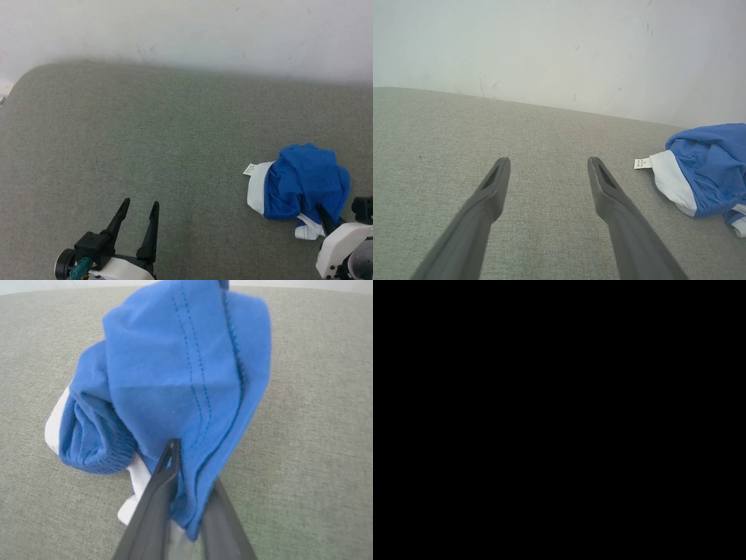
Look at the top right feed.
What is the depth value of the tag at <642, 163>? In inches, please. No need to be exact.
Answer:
11 inches
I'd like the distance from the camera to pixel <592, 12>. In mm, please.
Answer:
446 millimetres
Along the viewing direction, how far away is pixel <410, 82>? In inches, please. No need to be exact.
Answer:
20 inches
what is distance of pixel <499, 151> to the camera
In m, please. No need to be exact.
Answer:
0.26 metres
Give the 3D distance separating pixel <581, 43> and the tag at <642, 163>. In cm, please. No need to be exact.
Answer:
35 centimetres
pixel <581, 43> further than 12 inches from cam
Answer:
Yes
